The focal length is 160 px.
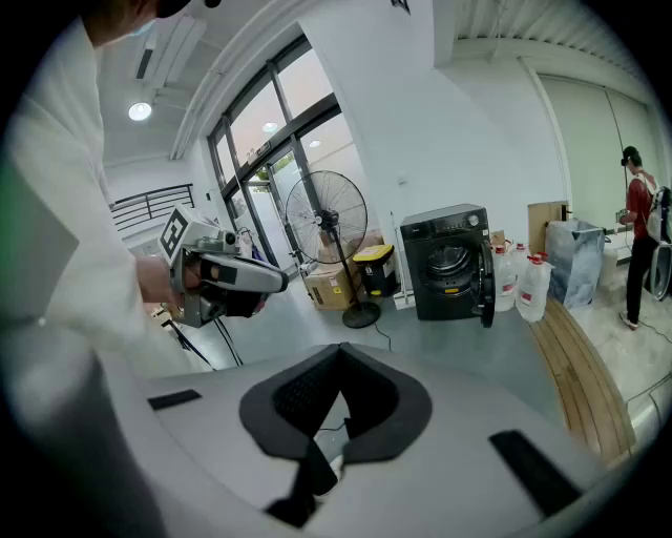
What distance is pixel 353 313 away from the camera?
164.5cm

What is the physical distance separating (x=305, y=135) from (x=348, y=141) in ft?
2.478

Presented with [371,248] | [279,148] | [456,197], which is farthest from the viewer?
[279,148]

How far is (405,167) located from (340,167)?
3.129 feet

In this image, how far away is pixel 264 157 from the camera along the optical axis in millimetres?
2340

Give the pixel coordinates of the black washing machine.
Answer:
(447, 262)

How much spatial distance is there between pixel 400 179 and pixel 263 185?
2.790m

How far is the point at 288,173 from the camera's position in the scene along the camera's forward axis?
95.55 inches

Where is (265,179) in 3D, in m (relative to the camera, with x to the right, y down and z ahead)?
(-1.492, -1.809, 2.839)

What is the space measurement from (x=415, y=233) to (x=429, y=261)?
0.270 meters

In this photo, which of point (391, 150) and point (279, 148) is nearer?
point (391, 150)

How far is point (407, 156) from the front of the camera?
138.7cm

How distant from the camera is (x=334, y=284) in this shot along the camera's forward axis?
5.702 feet

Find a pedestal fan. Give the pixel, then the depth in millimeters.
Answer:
(327, 226), 1335 millimeters

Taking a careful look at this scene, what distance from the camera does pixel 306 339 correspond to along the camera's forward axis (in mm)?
1562

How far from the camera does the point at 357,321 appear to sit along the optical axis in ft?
5.011

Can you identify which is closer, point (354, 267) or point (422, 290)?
point (422, 290)

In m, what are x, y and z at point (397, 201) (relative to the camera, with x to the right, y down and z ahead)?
(0.657, -0.735, 1.625)

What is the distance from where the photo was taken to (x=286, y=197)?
2.626m
